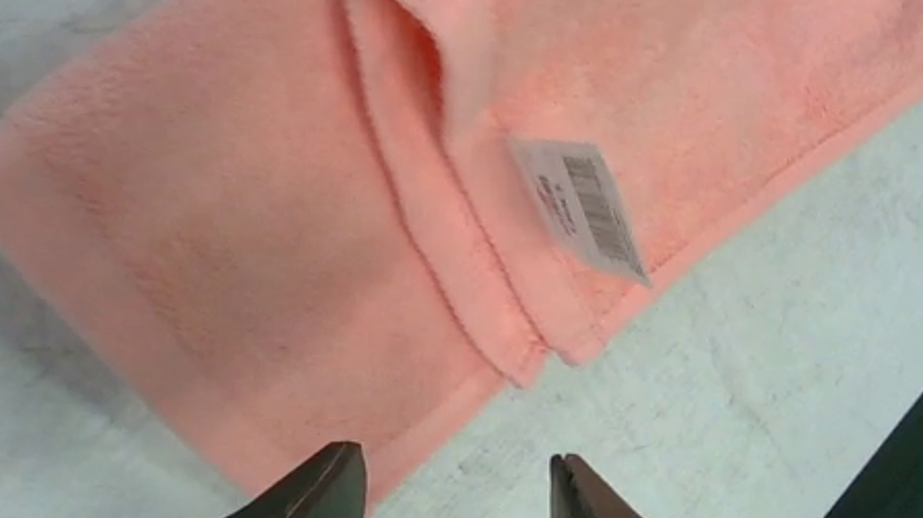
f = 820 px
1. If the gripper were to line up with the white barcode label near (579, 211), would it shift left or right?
right
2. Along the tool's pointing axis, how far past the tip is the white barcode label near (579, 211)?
6.6 centimeters
